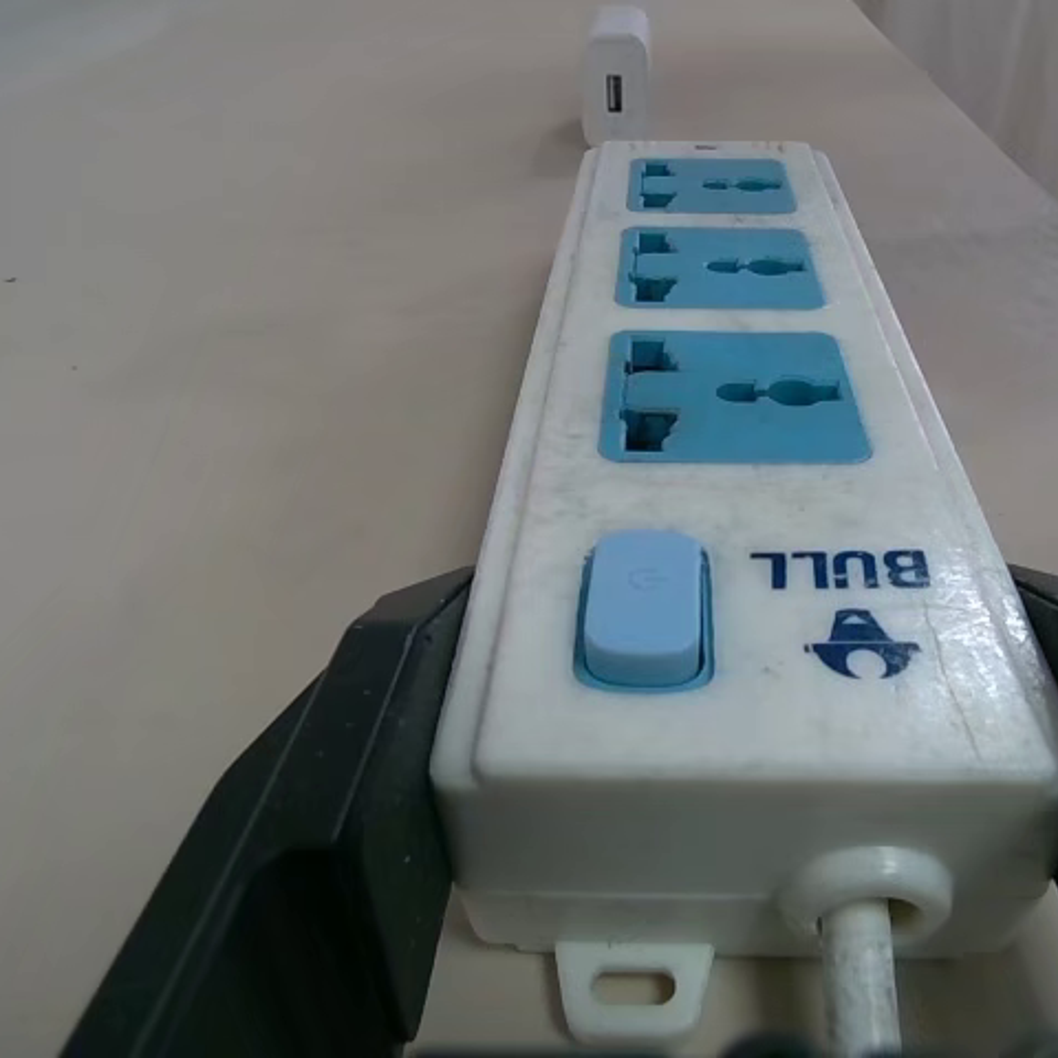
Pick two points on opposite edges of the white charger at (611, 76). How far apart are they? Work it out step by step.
Physical size ≈ 2.0 cm
Edges: (585, 76), (649, 76)
Size in the image = 649 − 585 = 64 px
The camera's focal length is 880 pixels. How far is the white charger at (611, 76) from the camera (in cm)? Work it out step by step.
Depth = focal length × physical size ÷ size in the image = 880 × 2.0 ÷ 64 = 27.5 cm
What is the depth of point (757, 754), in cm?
7.3
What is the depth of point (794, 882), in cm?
8.0
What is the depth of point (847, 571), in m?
0.089
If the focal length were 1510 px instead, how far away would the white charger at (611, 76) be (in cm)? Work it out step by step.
Depth = focal length × physical size ÷ size in the image = 1510 × 2.0 ÷ 64 = 47.2 cm
